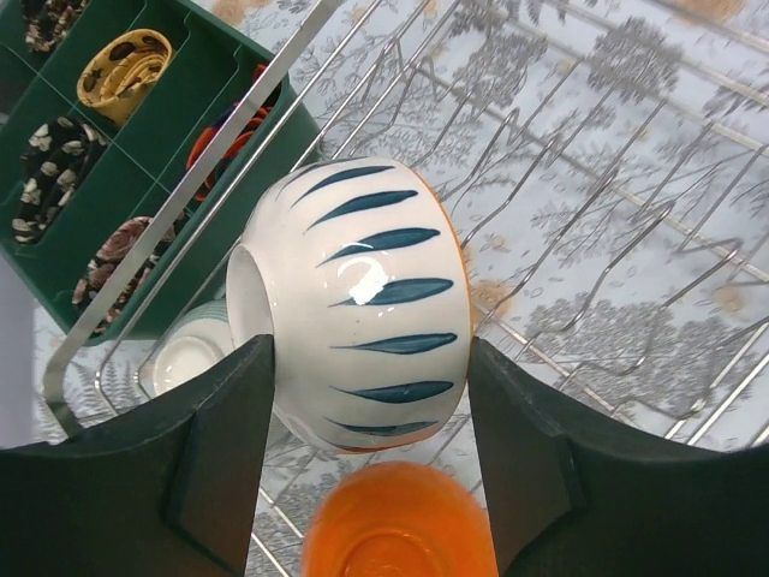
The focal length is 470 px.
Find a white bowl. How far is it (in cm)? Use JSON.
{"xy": [345, 267], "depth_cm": 13.4}
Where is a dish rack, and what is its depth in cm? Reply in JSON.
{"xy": [609, 197], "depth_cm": 31.0}
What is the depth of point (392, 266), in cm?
13.4
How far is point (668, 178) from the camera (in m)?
0.300
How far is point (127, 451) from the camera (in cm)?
6.2
